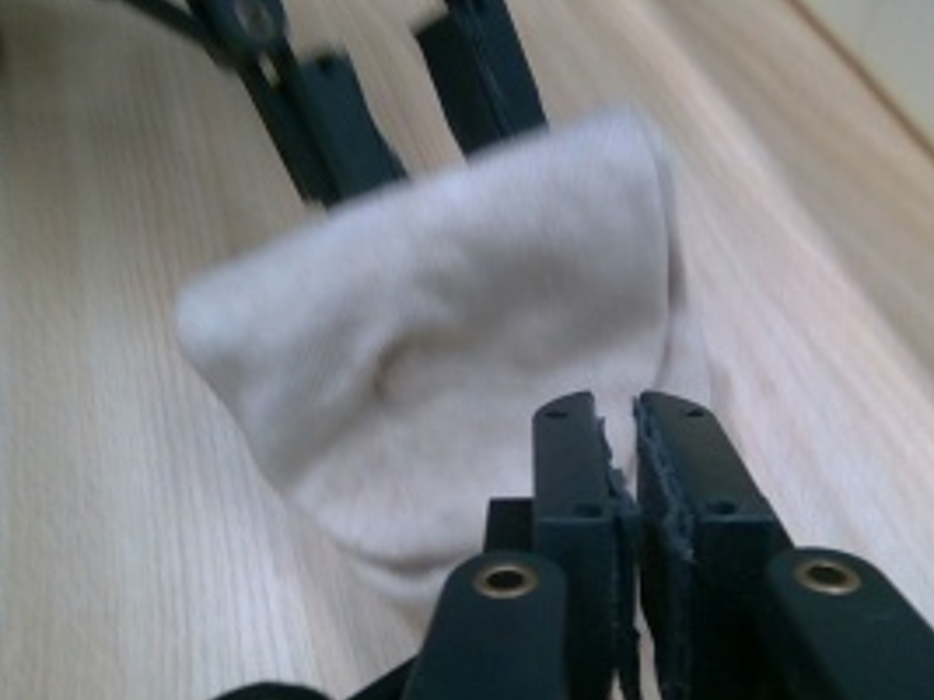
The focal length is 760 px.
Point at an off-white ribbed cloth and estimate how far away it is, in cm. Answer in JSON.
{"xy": [477, 295], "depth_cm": 10.9}
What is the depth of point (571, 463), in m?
0.081
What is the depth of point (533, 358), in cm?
11.8
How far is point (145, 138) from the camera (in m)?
0.211
